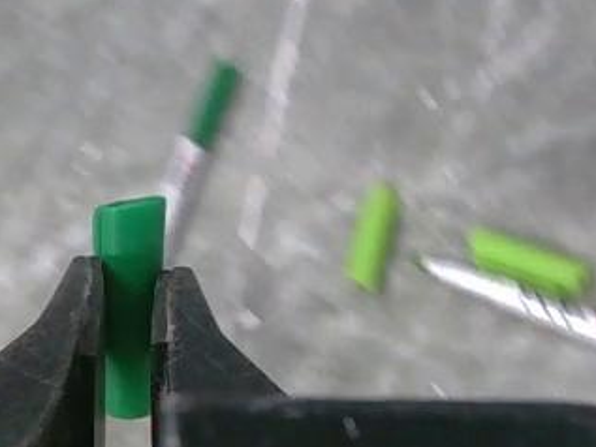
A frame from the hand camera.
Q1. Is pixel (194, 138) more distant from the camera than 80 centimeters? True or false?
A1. False.

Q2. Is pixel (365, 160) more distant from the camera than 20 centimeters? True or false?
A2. True.

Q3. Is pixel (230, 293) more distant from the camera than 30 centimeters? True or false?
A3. True.

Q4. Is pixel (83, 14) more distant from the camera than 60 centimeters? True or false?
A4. False.

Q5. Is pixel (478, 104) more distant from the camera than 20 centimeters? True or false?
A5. True.

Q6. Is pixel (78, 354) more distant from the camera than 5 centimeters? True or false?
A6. True.

